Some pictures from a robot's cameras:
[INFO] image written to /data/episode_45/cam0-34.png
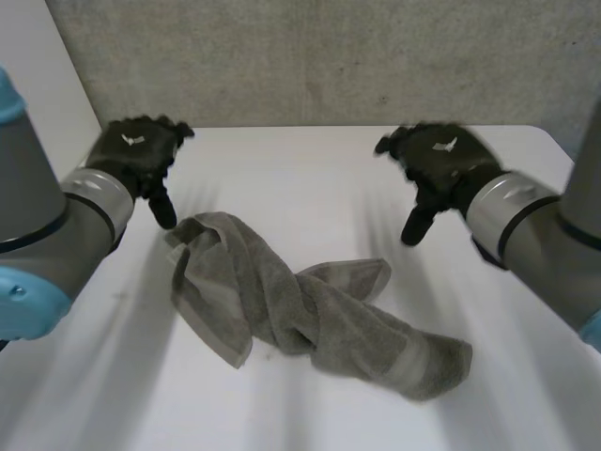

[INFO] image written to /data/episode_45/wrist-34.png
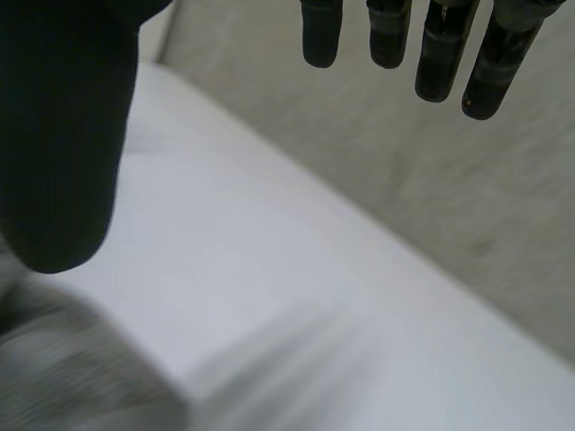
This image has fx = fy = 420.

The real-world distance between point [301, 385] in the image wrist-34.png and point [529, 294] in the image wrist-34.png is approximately 15.9 in.
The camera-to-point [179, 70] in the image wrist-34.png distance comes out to 36.8 in.
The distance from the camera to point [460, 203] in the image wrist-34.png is 25.6 in.
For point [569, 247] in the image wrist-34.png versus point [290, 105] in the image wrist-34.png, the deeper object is point [290, 105] in the image wrist-34.png.
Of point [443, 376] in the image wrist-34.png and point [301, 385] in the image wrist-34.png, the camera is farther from point [443, 376] in the image wrist-34.png.
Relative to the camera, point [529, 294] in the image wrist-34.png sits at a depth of 24.2 in.
